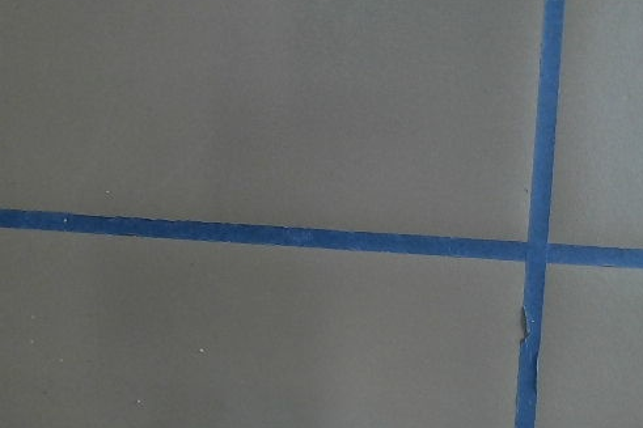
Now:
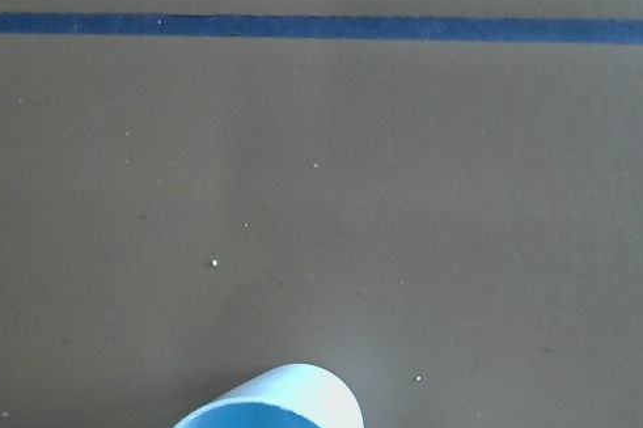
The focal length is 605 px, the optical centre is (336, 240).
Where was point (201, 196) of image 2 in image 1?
[98, 374]
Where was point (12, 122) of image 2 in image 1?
out of view
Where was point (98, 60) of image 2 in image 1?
[8, 251]
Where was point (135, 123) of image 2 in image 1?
[40, 308]
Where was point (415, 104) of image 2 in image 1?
[287, 299]
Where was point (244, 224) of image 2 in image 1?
[136, 399]
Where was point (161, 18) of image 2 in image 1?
[67, 217]
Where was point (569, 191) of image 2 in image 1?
[414, 377]
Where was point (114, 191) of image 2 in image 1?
[18, 368]
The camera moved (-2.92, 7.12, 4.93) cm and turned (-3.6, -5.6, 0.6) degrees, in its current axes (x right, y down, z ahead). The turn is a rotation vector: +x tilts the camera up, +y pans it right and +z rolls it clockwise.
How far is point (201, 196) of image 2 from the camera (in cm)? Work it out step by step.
In image 1: (98, 374)
Lens distortion: small
Without the rotation = (98, 374) rotated by (3.6, 5.6, -0.6) degrees = (167, 333)
Shift in y = 333 − 196 = 137 px
Pixels from centre = 333 − 240 = 93 px
Depth = (focal length × move down − pixels from centre × move ahead) / shift = (605 × 7.12 − 93 × 4.93) / 137 = (4307.6 − 458.49) / 137 = 3849.11 / 137 = 28.1 cm
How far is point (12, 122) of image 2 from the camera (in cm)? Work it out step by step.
In image 1: out of view, so can't triangulate
Depth by eye ≈ 29.3 cm
